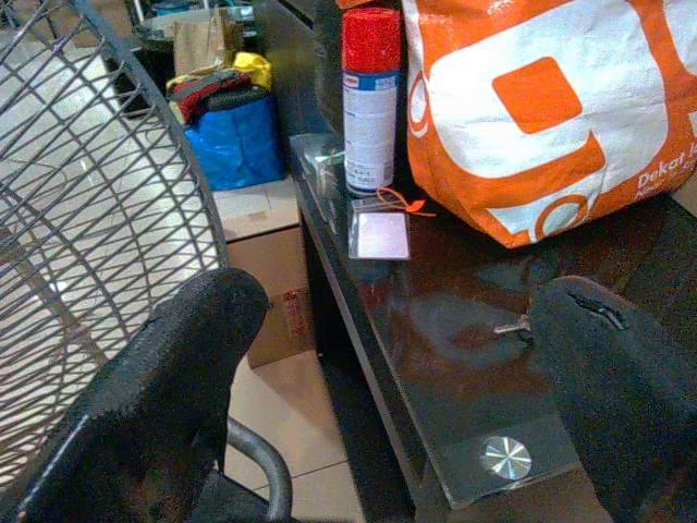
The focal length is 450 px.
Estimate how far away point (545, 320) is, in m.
0.093
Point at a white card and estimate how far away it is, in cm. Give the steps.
Pixel: (383, 240)
Opposite edges: (358, 235), (406, 235)
Size in the image = 406 − 358 = 48 px
Actual size ≈ 5.0 cm
Distance = focal length × actual size ÷ size in the image = 450 × 5.0 ÷ 48 = 46.9 cm
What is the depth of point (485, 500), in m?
0.272
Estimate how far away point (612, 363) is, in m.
0.072
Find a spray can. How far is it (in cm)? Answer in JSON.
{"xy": [371, 38], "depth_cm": 42.2}
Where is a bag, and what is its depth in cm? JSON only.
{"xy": [552, 108], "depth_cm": 36.4}
